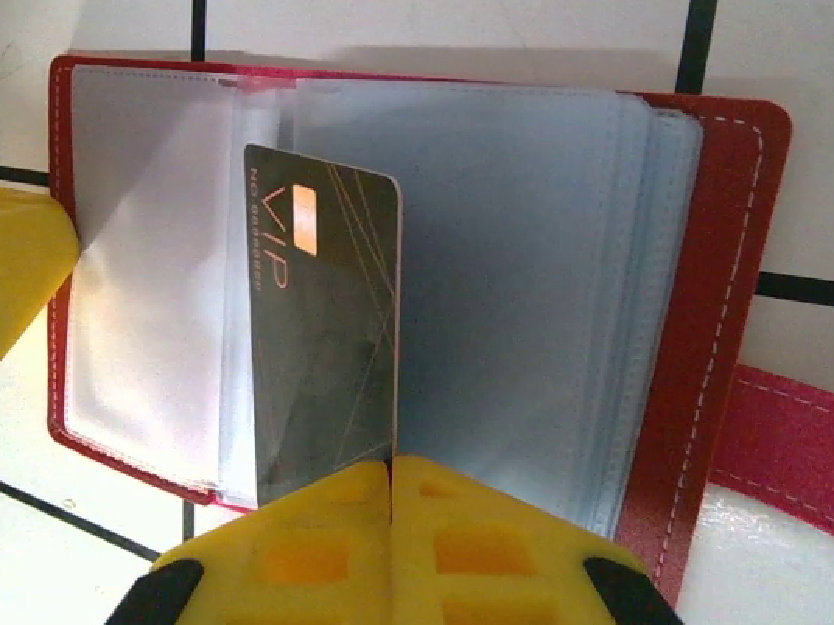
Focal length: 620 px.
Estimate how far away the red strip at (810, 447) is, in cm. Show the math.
Actual size ≈ 2.1 cm
Endpoints: (786, 512), (831, 394)
Size in the image = √((831 - 786)² + (512 - 394)²) = 126 px
Depth = focal length · actual size / size in the image = 620 · 2.1 / 126 = 10.3 cm
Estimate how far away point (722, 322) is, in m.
0.096
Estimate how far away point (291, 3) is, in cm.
12.4
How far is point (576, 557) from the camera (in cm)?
6.3
